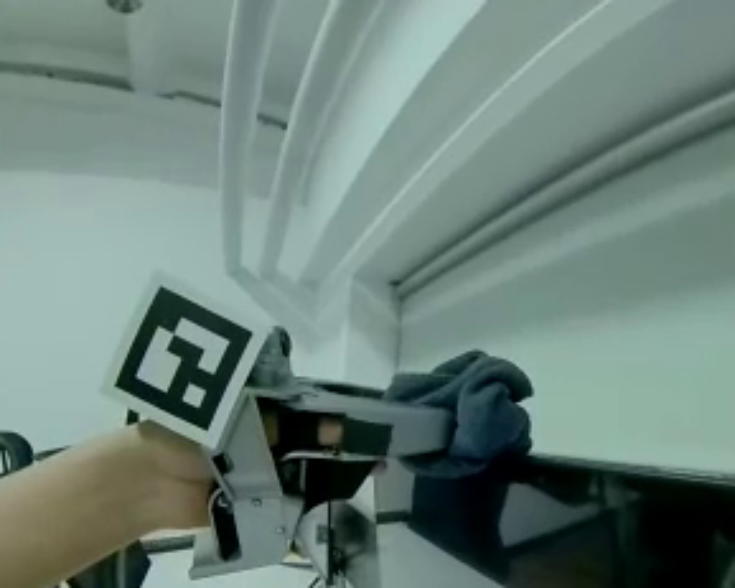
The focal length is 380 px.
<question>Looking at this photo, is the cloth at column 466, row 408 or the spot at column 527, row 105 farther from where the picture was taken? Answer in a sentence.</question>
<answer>In terms of distance to the camera, between the cloth at column 466, row 408 and the spot at column 527, row 105 the larger belongs to the spot at column 527, row 105.</answer>
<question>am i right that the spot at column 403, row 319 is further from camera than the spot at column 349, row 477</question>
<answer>Yes</answer>
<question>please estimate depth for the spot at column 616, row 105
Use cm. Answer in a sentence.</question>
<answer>The distance from the camera to the spot at column 616, row 105 is 60.5 centimetres.</answer>
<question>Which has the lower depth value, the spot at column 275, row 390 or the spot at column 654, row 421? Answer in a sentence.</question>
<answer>In the comparison between the spot at column 275, row 390 and the spot at column 654, row 421, the closer to the camera is the spot at column 275, row 390.</answer>
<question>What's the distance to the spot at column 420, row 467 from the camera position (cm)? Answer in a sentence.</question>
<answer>The camera is separated from the spot at column 420, row 467 by 22.5 centimetres.</answer>
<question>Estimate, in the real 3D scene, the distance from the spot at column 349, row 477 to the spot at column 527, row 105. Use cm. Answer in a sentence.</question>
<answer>From the spot at column 349, row 477 to the spot at column 527, row 105 it is 70.8 centimetres.</answer>
